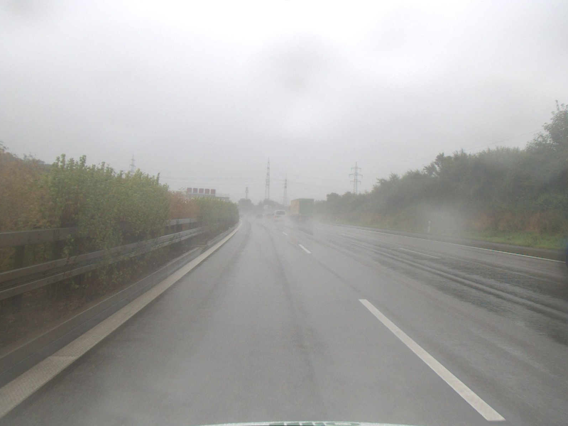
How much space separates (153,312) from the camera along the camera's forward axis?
8713 mm

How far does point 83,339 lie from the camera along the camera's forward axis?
6.74 m

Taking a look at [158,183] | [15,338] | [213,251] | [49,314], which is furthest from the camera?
[213,251]

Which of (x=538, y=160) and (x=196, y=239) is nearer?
(x=196, y=239)

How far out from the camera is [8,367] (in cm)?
532

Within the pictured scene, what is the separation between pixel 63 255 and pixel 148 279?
8.35 feet

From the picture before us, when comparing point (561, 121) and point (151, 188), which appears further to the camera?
point (561, 121)

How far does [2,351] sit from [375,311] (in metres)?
5.41

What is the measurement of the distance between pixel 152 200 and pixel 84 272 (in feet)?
14.4

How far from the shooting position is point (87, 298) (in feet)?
28.7

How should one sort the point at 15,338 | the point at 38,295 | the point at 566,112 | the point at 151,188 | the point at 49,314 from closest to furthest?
the point at 15,338, the point at 49,314, the point at 38,295, the point at 151,188, the point at 566,112

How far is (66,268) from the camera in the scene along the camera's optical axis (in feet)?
28.1

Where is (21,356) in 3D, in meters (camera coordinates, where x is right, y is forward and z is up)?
(-2.60, 5.67, -1.35)

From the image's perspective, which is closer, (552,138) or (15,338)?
(15,338)

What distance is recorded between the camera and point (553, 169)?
39480mm

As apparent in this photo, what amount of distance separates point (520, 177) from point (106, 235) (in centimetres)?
4203

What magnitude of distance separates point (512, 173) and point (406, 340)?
42.9 metres

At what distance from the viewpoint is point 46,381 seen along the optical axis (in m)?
5.16

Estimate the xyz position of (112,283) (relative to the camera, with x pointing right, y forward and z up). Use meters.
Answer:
(-3.07, 10.29, -1.21)

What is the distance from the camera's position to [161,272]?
1340 centimetres

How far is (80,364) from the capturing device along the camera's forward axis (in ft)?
19.1

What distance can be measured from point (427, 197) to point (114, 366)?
6761 cm

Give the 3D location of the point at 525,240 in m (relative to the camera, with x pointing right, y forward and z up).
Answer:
(13.00, 30.80, -1.43)
